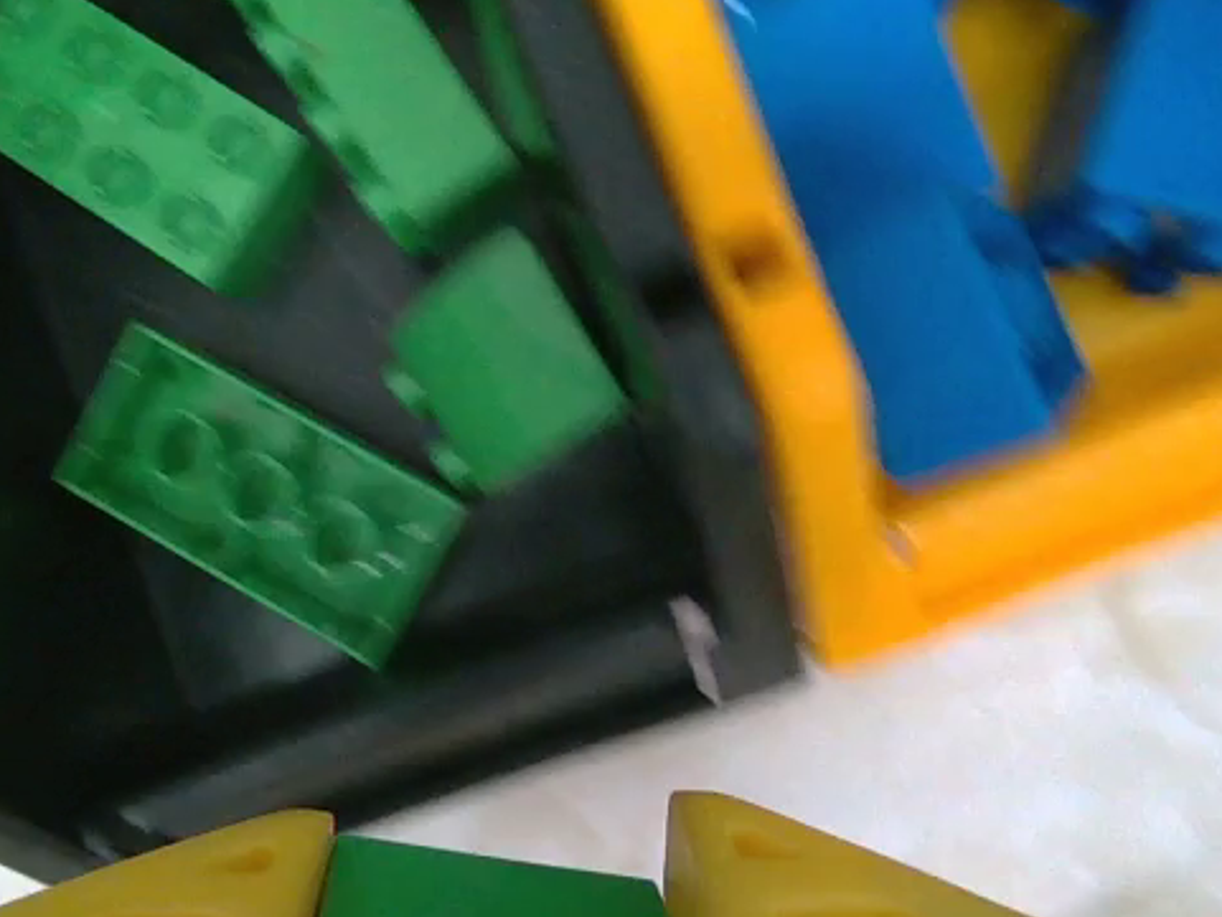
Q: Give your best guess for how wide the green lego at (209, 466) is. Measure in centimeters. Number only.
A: 3.1
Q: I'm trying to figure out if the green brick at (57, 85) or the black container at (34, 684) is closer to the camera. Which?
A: black container
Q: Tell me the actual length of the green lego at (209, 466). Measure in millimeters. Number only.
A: 66
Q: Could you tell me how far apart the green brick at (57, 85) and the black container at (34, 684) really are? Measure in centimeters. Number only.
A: 10.6
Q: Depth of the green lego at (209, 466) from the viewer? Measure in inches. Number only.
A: 6.8
